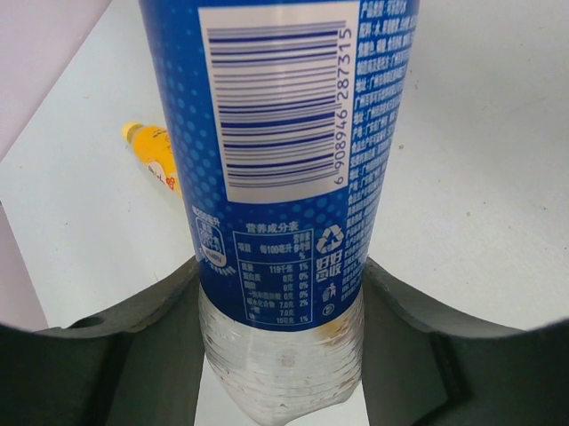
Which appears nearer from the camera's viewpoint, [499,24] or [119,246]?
[499,24]

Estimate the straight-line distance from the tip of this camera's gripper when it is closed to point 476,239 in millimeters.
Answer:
219

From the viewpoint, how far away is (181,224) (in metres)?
0.436

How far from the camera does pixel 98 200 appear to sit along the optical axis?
508 millimetres

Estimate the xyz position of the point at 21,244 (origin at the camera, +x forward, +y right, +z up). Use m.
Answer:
(0.594, -0.459, -0.050)

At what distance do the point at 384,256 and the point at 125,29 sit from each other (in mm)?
471

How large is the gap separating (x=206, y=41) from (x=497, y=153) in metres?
0.298

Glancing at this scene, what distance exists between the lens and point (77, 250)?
526 mm

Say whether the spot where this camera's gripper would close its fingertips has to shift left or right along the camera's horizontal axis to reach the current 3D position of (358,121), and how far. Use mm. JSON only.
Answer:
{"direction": "right", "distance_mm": 17}

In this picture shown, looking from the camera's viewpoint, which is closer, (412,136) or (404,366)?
(404,366)

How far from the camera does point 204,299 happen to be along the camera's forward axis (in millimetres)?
110

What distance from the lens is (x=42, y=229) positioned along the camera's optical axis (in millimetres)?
568

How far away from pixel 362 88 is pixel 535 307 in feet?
0.962

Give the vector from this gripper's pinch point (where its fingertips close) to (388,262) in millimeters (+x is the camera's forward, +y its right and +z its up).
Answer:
(177, 96, -26)

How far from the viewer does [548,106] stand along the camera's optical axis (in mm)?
275

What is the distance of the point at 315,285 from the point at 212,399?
389 millimetres

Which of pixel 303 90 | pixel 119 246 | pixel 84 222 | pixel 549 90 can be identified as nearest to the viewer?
pixel 303 90

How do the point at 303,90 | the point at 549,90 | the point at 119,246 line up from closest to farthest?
the point at 303,90, the point at 549,90, the point at 119,246

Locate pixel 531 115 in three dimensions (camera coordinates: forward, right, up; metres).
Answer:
(0.280, 0.198, 0.082)

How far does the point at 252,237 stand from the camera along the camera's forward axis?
82 millimetres

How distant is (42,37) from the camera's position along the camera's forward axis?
500mm

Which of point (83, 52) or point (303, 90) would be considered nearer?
point (303, 90)

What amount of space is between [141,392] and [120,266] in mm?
463

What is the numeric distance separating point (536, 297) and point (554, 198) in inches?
3.17

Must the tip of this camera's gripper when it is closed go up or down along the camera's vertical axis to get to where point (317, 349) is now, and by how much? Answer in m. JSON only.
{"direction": "down", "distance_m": 0.023}

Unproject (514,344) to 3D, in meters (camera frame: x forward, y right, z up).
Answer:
(0.043, 0.028, -0.016)

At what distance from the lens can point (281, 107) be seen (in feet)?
0.218
